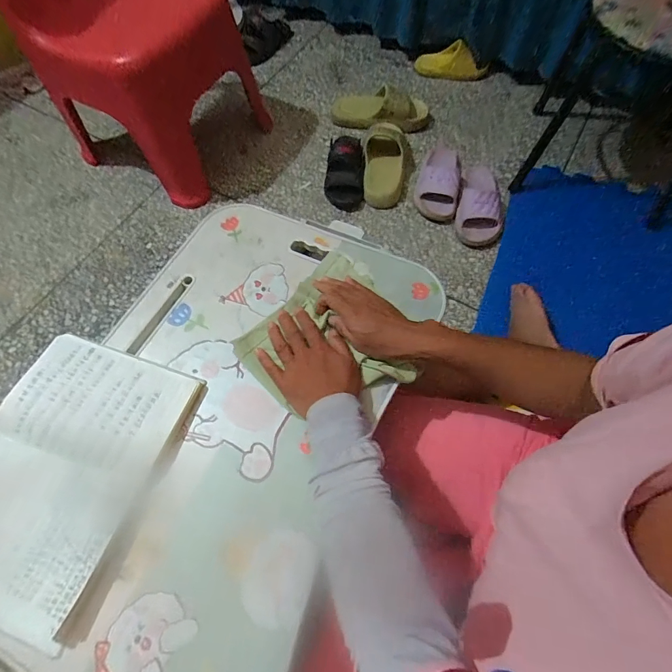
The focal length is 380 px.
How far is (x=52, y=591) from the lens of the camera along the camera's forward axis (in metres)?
0.37

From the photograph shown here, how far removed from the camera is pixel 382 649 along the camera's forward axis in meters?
0.27

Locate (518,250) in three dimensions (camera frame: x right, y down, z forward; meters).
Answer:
(0.381, -0.179, 0.801)

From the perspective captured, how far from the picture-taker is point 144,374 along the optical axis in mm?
471

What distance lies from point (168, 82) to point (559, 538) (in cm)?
103.2

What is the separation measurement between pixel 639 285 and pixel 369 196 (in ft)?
1.86

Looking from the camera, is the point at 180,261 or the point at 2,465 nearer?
the point at 2,465

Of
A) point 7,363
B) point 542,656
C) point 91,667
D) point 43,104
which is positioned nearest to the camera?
point 542,656

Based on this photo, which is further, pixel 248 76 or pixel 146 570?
pixel 248 76

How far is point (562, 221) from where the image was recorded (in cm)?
79.9

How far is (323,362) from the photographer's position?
0.47 m

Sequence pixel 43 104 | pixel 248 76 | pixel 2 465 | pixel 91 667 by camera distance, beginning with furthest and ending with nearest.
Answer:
1. pixel 43 104
2. pixel 248 76
3. pixel 2 465
4. pixel 91 667

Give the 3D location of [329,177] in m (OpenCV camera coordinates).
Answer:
(-0.016, -0.371, 0.898)

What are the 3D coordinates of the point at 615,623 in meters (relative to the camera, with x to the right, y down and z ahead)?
(0.138, 0.142, 0.190)

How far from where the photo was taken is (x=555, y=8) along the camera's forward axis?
0.87 metres

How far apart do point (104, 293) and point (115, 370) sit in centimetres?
41.9

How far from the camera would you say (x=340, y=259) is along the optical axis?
0.56 metres

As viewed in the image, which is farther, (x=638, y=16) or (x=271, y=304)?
(x=638, y=16)

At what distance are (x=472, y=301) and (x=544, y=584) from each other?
1.964ft

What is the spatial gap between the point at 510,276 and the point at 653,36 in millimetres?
405

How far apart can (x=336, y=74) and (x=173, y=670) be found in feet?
4.10

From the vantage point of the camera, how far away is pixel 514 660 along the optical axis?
21.8cm

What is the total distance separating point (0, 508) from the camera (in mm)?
392
